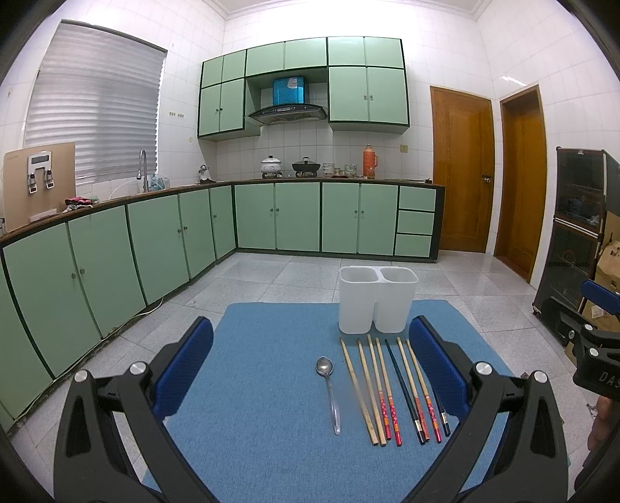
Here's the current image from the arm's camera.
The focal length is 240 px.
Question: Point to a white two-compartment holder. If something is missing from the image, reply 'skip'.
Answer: (378, 300)

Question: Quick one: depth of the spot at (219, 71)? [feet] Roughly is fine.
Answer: Approximately 7 feet

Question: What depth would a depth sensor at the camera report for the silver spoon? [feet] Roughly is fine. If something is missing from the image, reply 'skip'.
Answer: Approximately 1 foot

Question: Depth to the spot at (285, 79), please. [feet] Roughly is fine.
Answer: Approximately 7 feet

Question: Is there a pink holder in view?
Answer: No

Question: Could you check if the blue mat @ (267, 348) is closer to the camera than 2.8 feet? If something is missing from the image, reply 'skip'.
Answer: Yes

